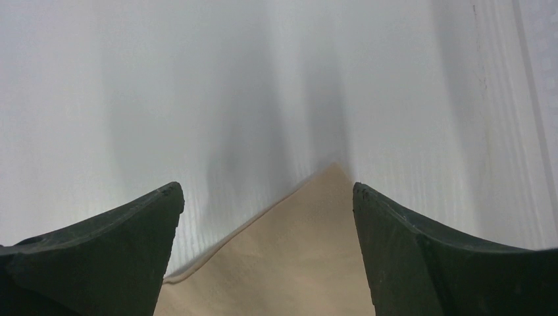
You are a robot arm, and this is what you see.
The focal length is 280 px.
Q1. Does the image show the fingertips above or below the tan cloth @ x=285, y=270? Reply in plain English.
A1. The fingertips appear above the tan cloth @ x=285, y=270 in the image.

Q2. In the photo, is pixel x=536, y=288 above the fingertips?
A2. No.

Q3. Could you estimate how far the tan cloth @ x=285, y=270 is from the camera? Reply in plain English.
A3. About 18.1 centimeters from the camera.

